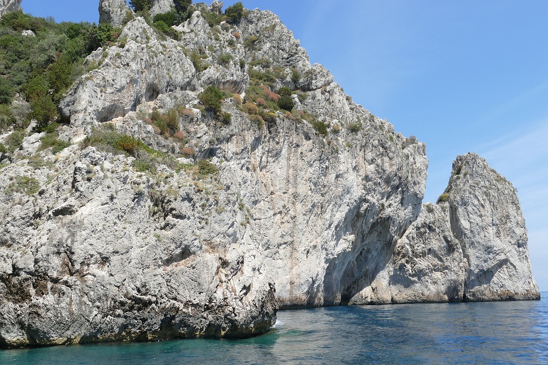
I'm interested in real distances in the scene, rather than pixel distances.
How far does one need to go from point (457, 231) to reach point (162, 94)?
154 feet

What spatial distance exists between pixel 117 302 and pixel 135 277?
1.46 m

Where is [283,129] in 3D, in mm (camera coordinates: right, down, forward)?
(986, -5413, 43932)

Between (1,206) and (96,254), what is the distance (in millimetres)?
5842

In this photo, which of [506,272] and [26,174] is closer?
[26,174]

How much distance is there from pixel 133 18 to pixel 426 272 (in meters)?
47.6

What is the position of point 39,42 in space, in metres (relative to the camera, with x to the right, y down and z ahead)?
(-24.41, -14.61, 43.98)

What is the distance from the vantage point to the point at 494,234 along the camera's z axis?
6276 centimetres

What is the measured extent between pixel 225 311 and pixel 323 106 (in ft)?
111

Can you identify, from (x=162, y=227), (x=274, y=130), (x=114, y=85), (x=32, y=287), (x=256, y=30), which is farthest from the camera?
(x=256, y=30)

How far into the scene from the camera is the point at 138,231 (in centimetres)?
2271

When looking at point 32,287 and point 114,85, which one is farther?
point 114,85

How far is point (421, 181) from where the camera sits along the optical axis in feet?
184

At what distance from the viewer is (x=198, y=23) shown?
45.7 metres

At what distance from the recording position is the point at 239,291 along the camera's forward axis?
78.8 feet

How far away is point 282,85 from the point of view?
176 ft

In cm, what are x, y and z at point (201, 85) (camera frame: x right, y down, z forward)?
(-685, -915, 4007)

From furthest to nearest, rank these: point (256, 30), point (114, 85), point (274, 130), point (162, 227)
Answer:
1. point (256, 30)
2. point (274, 130)
3. point (114, 85)
4. point (162, 227)

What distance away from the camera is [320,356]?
61.7ft

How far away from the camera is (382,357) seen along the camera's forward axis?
1879 cm

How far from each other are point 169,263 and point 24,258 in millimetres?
6820

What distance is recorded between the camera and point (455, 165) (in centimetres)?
6845

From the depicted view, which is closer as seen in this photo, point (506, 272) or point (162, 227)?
point (162, 227)
